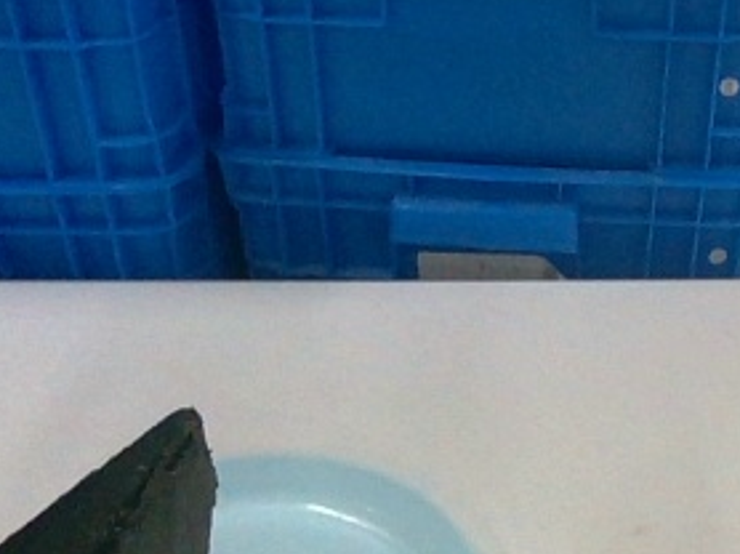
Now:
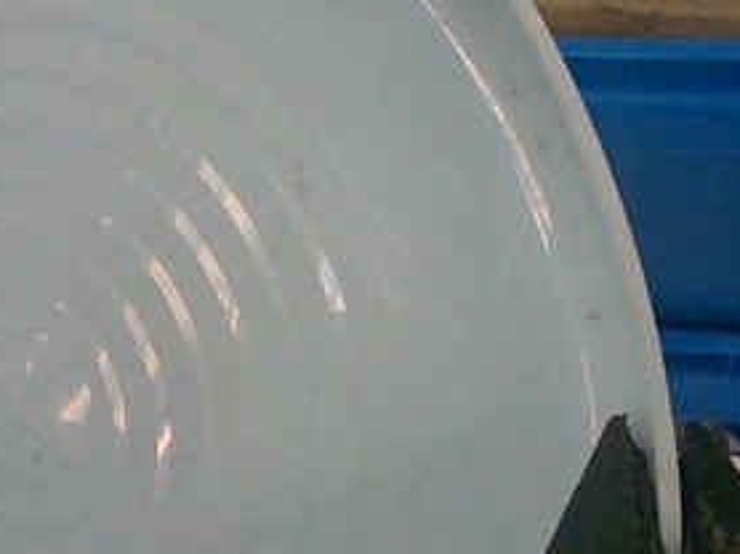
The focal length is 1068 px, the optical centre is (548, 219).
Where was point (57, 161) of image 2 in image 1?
out of view
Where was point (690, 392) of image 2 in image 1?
[524, 221]
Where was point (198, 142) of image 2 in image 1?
out of view
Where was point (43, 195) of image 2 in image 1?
out of view
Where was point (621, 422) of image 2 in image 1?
on the gripper
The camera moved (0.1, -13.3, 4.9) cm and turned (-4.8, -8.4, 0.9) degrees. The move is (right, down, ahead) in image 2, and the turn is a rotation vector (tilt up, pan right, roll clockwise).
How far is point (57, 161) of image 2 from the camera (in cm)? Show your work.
Match in image 1: out of view, so can't triangulate
Depth ≈ 12.7 cm
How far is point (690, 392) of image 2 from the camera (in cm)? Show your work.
Match in image 1: (524, 221)
Lens distortion: small
Without the rotation = (524, 221) rotated by (4.8, 8.4, -0.9) degrees = (681, 130)
Parallax in y = 130 - 392 = -262 px
Pixels from centre = 130 - 219 = -89 px
Depth = (focal length × move down - pixels from centre × move ahead) / parallax = (1068 × (-13.3) - (-89) × 4.9) / (-262) = (-14204.4 - (-436.1)) / (-262) = -13768.3 / (-262) = 52.6 cm
